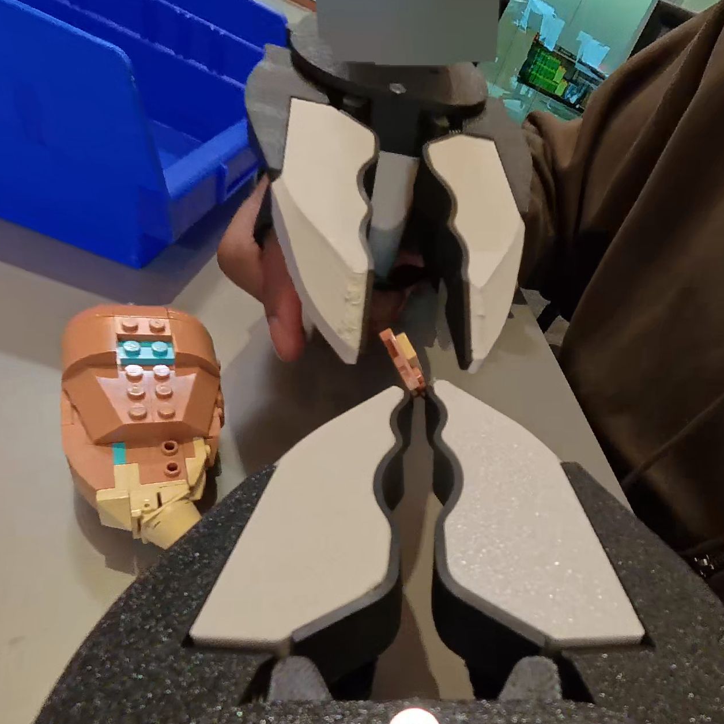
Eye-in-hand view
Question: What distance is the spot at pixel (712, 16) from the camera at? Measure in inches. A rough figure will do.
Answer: 12 inches

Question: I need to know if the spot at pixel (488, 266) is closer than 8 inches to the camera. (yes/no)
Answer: Yes

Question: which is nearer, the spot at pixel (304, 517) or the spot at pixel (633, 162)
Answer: The spot at pixel (304, 517)

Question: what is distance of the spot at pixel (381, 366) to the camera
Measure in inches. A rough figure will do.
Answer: 11 inches

